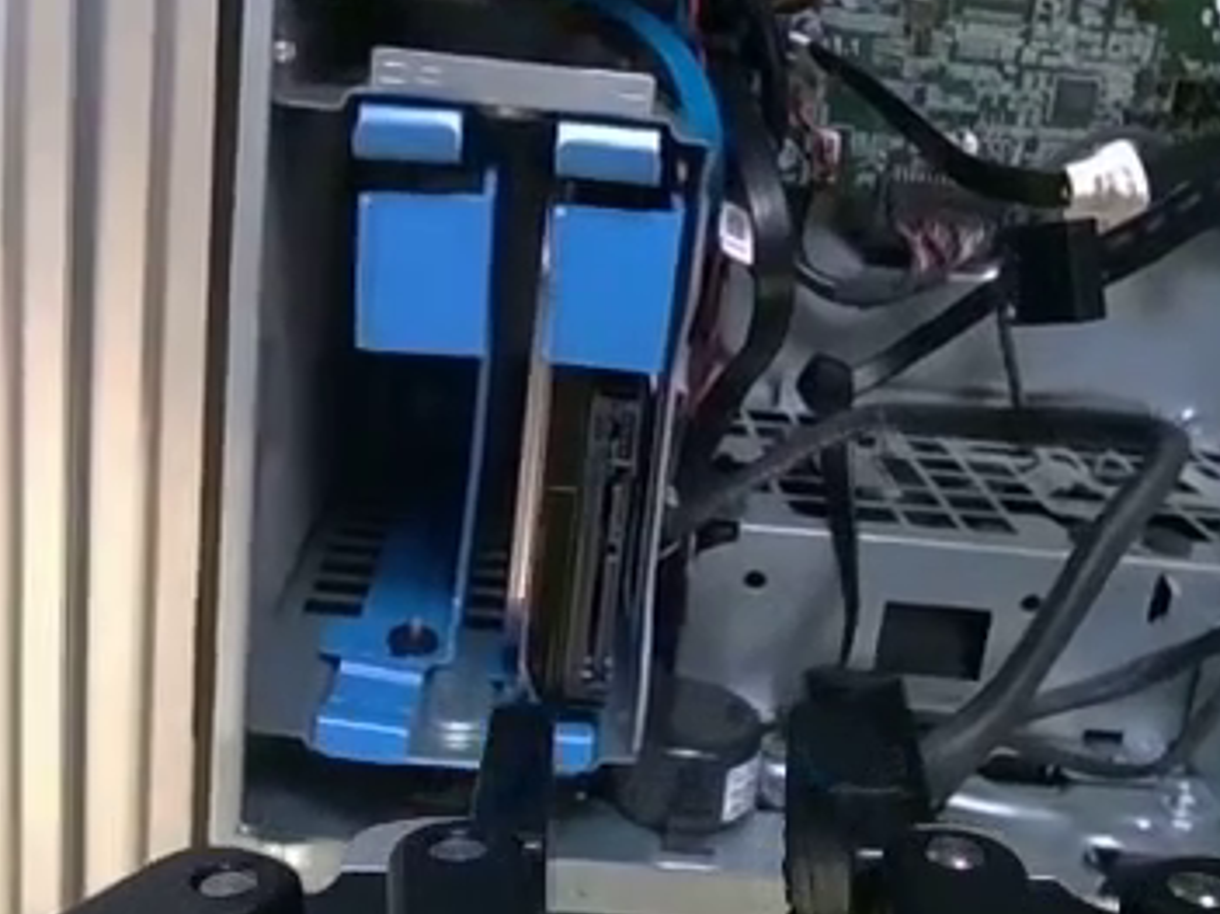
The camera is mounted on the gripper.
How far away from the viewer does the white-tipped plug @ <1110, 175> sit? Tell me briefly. Roughly 22.9 centimetres from the viewpoint.
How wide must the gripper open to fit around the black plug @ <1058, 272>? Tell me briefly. 1.3 centimetres or so.
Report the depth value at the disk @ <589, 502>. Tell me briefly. 23.5 centimetres, roughly.
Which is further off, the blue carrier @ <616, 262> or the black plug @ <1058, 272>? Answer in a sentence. The blue carrier is more distant.
